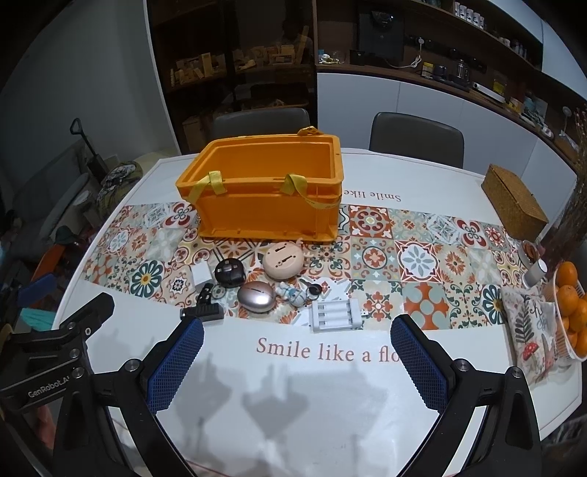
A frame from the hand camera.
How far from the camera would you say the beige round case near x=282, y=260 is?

~372 millimetres

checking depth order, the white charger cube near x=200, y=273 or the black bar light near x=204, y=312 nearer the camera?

the black bar light

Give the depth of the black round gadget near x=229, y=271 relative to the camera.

~374 millimetres

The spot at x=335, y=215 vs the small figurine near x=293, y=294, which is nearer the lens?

the small figurine near x=293, y=294

